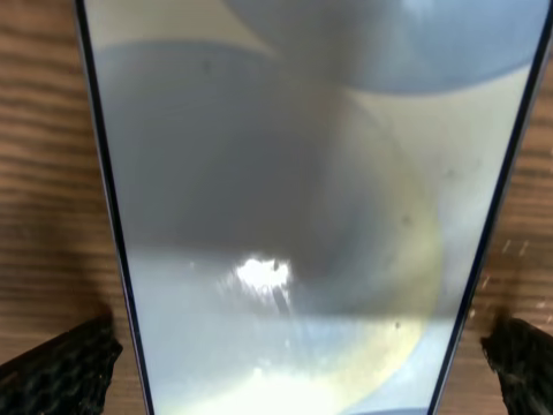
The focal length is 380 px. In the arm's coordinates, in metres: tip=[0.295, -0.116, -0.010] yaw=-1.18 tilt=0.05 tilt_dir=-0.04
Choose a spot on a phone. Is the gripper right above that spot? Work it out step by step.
Phone: at (309, 121)
Where the gripper would land: (287, 340)
Offset right in the picture ~ 0.004 m
Offset up in the picture ~ 0.056 m
Picture right, in the arm's axes = (cos(yaw), sin(yaw)) = (cos(-1.18), sin(-1.18)) = (0.381, -0.925)
Picture up, in the arm's axes = (-sin(yaw), cos(yaw)) = (0.925, 0.381)
Move = offset right * picture right + offset up * picture up = 0.004 * (0.381, -0.925) + 0.056 * (0.925, 0.381) = (0.053, 0.018) m
New position = tip + move = (0.295, -0.116) + (0.053, 0.018) = (0.348, -0.098) m
Distance to move = sqrt(0.053**2 + 0.018**2) = 0.056 m
Lined up (within 0.02 m)? 0.056 >= 0.02, so no
